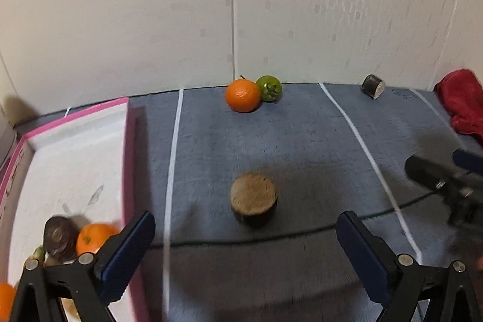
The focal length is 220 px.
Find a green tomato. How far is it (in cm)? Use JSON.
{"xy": [269, 88], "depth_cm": 24.9}
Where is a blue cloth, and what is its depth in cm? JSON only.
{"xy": [283, 148], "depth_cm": 21.5}
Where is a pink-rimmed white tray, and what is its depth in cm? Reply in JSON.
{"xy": [126, 155], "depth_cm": 17.8}
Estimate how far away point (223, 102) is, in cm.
26.5
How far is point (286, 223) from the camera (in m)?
0.160
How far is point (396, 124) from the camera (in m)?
0.243
